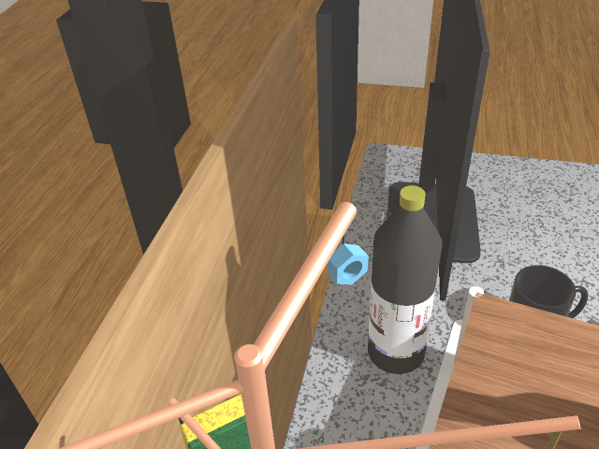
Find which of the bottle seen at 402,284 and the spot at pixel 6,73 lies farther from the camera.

The spot at pixel 6,73

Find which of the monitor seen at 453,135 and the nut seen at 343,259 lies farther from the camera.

The monitor

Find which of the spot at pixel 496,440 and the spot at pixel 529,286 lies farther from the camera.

The spot at pixel 529,286

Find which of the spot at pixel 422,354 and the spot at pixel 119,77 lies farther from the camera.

The spot at pixel 119,77

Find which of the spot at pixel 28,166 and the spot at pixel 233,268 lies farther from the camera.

The spot at pixel 28,166

